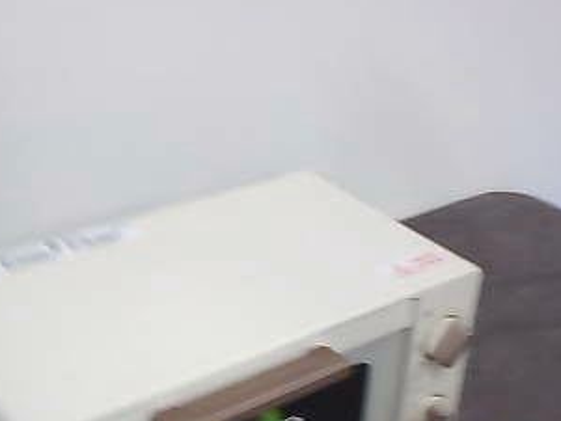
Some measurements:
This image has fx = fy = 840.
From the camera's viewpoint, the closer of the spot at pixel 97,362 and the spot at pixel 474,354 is the spot at pixel 97,362.
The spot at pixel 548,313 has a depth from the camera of 960 mm.
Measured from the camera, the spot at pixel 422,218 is 1156 mm away.
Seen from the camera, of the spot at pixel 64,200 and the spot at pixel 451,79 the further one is the spot at pixel 451,79.
